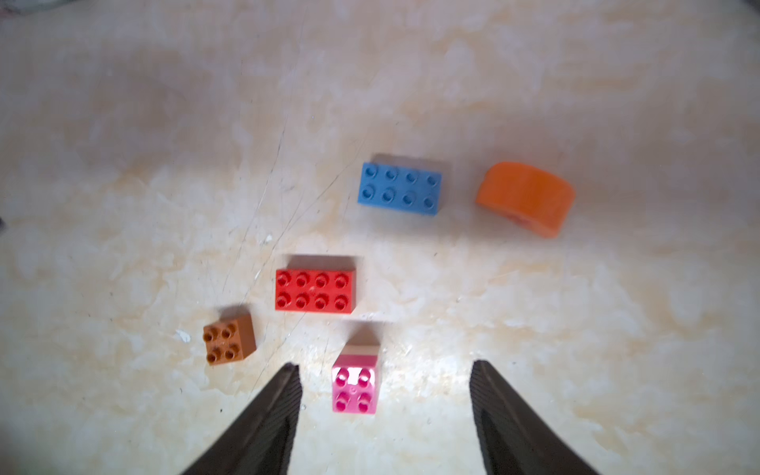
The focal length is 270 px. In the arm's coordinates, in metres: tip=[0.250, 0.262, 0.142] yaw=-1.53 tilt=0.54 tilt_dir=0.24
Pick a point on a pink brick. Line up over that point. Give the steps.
Pink brick: at (354, 368)
Where the gripper would land: (402, 308)
Gap right in the image ≈ -0.032 m
Gap up in the image ≈ -0.034 m
Image right, in the arm's axes = (cos(yaw), sin(yaw)) = (cos(-1.53), sin(-1.53)) = (0.041, -0.999)
Image up, in the arm's axes = (-sin(yaw), cos(yaw)) = (0.999, 0.041)
Move = gap right * image right + gap up * image up = -0.032 * (0.041, -0.999) + (-0.034) * (0.999, 0.041) = (-0.035, 0.031) m
Goal = tip + move = (0.250, 0.262) + (-0.035, 0.031) = (0.215, 0.293) m
Distance to move = sqrt((-0.035)^2 + 0.031^2) = 0.047 m
Lined up already (within 0.02 m)? 0.047 >= 0.02, so no
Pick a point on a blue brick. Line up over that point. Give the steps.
Blue brick: at (399, 189)
Where the gripper would land: (402, 308)
Gap right in the image ≈ -0.001 m
Gap up in the image ≈ 0.091 m
Image right, in the arm's axes = (cos(yaw), sin(yaw)) = (cos(-1.53), sin(-1.53)) = (0.041, -0.999)
Image up, in the arm's axes = (-sin(yaw), cos(yaw)) = (0.999, 0.041)
Move = gap right * image right + gap up * image up = -0.001 * (0.041, -0.999) + 0.091 * (0.999, 0.041) = (0.091, 0.005) m
Goal = tip + move = (0.250, 0.262) + (0.091, 0.005) = (0.341, 0.267) m
Distance to move = sqrt(0.091^2 + 0.005^2) = 0.091 m
Lined up already (within 0.02 m)? 0.091 >= 0.02, so no
